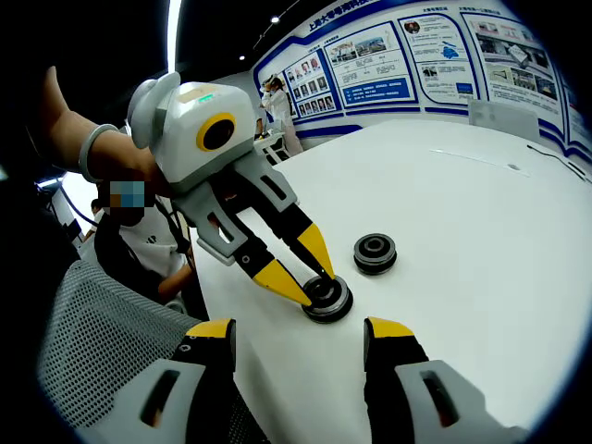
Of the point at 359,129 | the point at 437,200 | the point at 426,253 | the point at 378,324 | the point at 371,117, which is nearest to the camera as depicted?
the point at 378,324

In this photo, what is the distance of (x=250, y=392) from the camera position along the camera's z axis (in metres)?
0.109

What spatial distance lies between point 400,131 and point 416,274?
701mm

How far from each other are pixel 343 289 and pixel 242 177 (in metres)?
0.120

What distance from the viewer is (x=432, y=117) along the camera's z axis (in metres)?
1.472

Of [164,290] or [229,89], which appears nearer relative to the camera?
[229,89]

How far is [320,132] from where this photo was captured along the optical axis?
301.6 centimetres

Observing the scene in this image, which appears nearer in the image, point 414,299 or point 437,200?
point 414,299

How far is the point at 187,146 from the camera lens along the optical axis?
9.1 centimetres

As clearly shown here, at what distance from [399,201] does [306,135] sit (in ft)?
11.357

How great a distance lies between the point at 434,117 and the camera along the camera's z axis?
1.450 metres

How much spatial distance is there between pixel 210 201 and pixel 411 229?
0.688ft

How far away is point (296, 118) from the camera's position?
323.3 cm

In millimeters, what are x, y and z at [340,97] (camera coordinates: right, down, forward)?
(576, -1844, 2256)

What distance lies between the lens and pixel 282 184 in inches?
6.11

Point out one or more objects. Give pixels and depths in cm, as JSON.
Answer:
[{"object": "held wheel", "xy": [327, 299], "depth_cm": 14.6}]

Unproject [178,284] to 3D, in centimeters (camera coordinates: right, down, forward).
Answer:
(-36.3, 16.6, 49.4)

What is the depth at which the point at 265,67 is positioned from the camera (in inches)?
112.90
